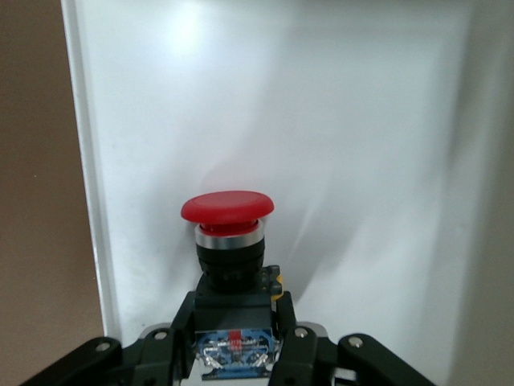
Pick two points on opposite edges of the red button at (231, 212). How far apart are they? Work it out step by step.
Physical size ~ 4.3 cm
Opposite edges: (183, 218), (273, 207)
Apparent size = sqrt((273 - 183)**2 + (218 - 207)**2) = 91 px
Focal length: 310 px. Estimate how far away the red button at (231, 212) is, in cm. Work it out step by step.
Distance = focal length * physical size / apparent size = 310 * 4.3 / 91 = 14.6 cm
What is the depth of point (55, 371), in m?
0.095
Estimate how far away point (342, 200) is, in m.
0.189
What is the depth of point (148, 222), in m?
0.186
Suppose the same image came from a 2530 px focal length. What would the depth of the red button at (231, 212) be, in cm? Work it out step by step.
Distance = focal length * physical size / apparent size = 2530 * 4.3 / 91 = 119.5 cm
